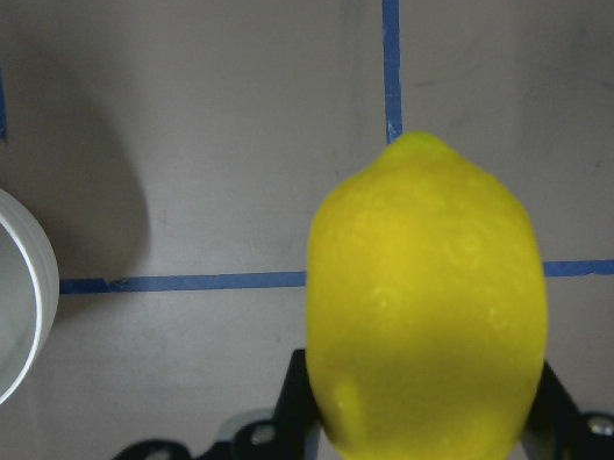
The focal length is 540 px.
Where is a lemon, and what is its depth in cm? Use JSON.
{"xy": [429, 304], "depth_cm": 11.8}
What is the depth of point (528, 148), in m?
0.333
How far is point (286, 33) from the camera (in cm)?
32.3
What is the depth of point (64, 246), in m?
0.345
